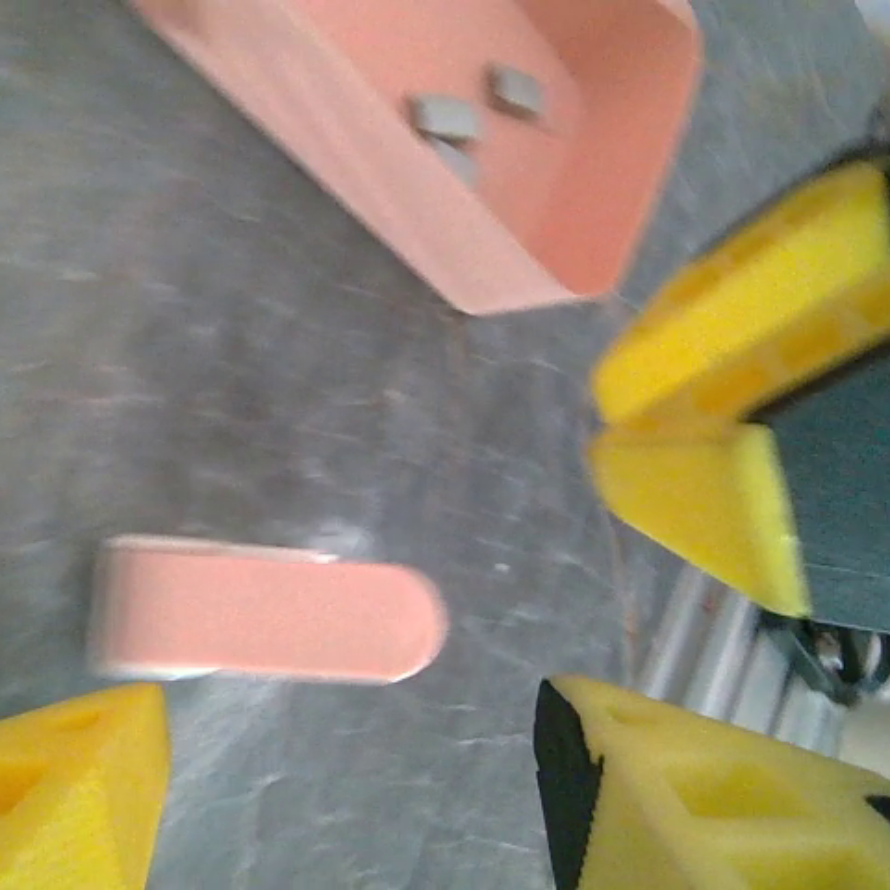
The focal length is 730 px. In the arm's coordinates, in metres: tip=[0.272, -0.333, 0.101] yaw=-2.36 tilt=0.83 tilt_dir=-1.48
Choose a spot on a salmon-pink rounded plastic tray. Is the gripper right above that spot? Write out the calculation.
Salmon-pink rounded plastic tray: pixel (323, 73)
Where the gripper would land: (199, 671)
Offset right in the picture ≈ 0.024 m
Offset up in the picture ≈ 0.126 m
Picture right, in the arm's axes = (cos(yaw), sin(yaw)) = (cos(-2.36), sin(-2.36)) = (-0.710, -0.704)
Picture up, in the arm's axes = (-sin(yaw), cos(yaw)) = (0.704, -0.710)
Move = offset right × picture right + offset up × picture up = 0.024 × (-0.710, -0.704) + 0.126 × (0.704, -0.710) = (0.072, -0.106) m
New position = tip + move = (0.272, -0.333) + (0.072, -0.106) = (0.344, -0.439) m
Length of the move = √(0.072² + (-0.106)²) = 0.128 m
Lined up (within 0.02 m)? 0.128 ≥ 0.02, so no
